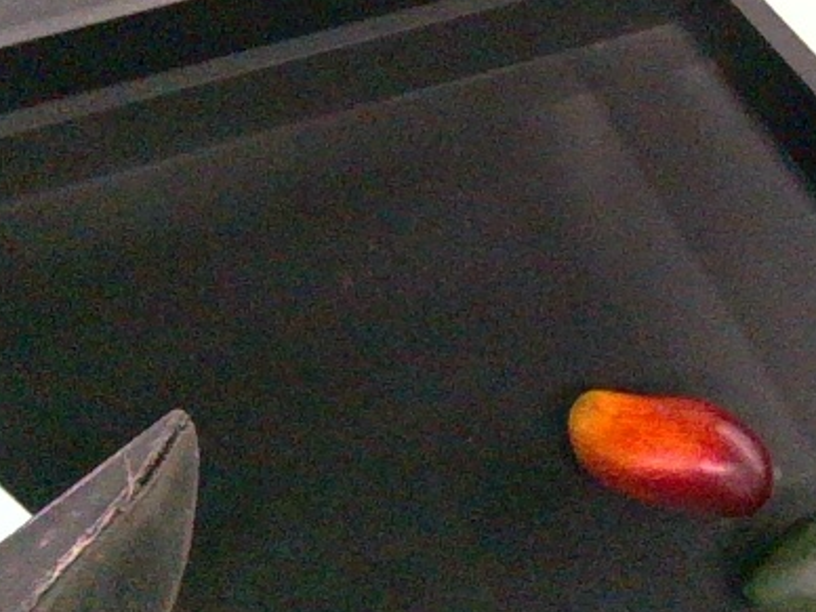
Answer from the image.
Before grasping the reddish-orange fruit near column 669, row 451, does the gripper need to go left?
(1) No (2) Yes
1
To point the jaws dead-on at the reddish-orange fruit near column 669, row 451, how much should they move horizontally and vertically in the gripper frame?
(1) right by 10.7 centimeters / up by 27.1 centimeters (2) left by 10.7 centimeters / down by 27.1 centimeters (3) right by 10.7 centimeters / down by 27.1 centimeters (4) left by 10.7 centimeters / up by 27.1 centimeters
3
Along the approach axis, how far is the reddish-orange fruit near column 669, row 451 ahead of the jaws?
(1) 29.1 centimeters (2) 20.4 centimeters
1
